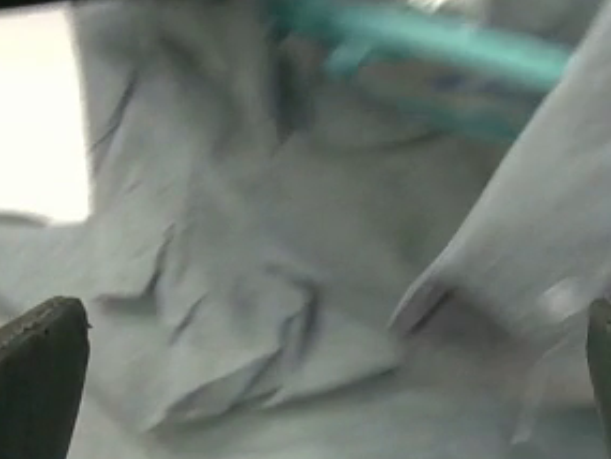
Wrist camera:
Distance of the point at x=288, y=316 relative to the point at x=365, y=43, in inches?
8.6
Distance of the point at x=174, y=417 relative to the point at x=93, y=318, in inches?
3.6
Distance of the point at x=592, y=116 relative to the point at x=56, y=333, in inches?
6.0
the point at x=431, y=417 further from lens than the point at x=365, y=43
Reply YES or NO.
YES
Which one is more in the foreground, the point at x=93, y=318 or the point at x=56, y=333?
point at x=56, y=333
